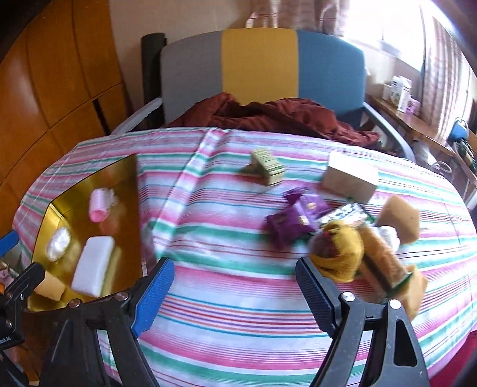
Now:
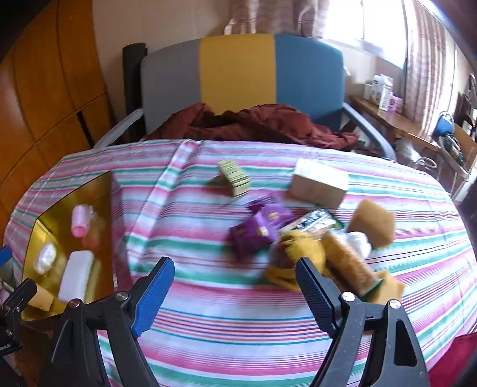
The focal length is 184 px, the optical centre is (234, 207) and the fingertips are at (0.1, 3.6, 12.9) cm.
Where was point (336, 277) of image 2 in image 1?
[370, 268]
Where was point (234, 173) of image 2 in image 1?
[269, 161]
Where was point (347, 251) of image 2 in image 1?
[381, 243]
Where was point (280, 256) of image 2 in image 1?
[324, 245]
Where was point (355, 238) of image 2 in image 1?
[387, 231]
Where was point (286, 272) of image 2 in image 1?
[328, 262]
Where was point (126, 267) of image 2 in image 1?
[152, 255]
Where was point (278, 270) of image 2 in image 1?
[319, 260]
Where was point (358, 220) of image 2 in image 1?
[388, 215]
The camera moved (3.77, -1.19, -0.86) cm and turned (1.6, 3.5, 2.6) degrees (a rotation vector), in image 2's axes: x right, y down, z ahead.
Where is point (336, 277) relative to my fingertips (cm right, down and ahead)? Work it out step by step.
In image 1: (370, 268)
Lens distortion: too large to triangulate
Depth ~ 19.1 cm
Right of the camera ~ 12.7 cm
Down from the camera ~ 8.7 cm
From the fingertips = (right, down, depth) - fingertips = (12.7, 8.7, 19.1) - (0.1, 3.6, 12.9) = (12.6, 5.1, 6.2) cm
Between the fingers? no
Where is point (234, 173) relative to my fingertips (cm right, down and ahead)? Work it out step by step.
In image 1: (269, 161)
Lens distortion: too large to triangulate
Depth ~ 31.3 cm
Right of the camera ~ 0.0 cm
Down from the camera ~ -6.0 cm
From the fingertips = (right, down, depth) - fingertips = (0.0, -6.0, 31.3) - (0.1, 3.6, 12.9) = (-0.1, -9.6, 18.4) cm
Between the fingers? no
